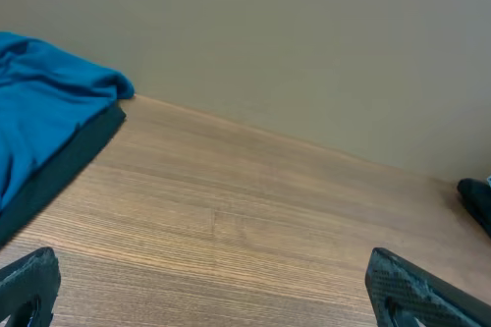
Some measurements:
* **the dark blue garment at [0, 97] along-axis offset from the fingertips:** 32.5 cm
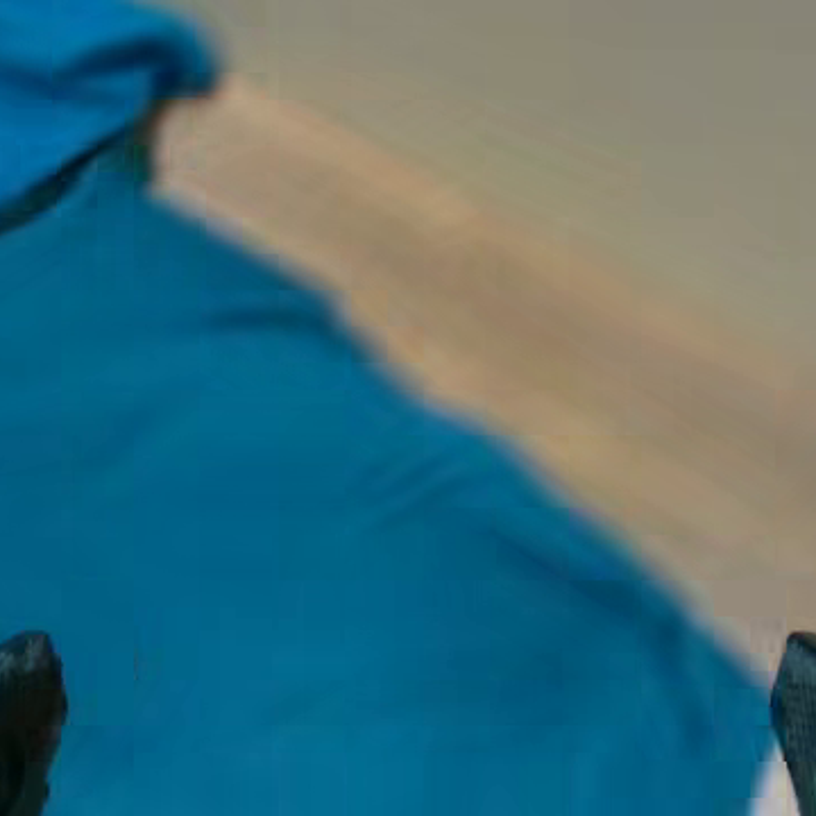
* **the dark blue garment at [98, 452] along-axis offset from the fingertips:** 22.1 cm
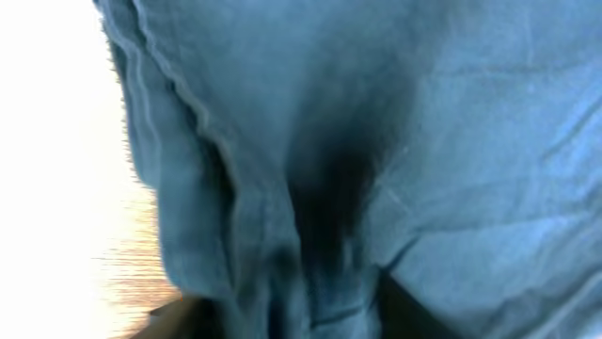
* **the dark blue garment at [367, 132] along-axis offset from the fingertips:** 5.9 cm
